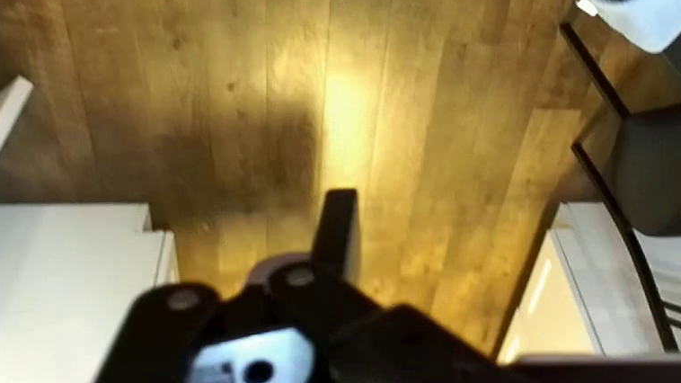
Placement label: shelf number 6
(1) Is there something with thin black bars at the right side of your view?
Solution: Yes, there is something with thin black bars on the right.
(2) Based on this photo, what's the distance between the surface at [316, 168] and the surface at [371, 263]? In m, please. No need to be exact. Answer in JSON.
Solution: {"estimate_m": 0.4}
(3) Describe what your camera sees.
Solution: You are looking at a brown plank floor with a bright patch of light on it. White furniture-like pieces stand at the lower left and lower right, and a dark object with thin black bars is at the right edge. Dark, blurry parts of your gripper fill the bottom of the view.
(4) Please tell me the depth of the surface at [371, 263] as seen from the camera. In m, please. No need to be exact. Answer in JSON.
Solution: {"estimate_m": 2.1}
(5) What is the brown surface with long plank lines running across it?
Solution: It is a wood-look plank floor.
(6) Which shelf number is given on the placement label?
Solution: Shelf number 6
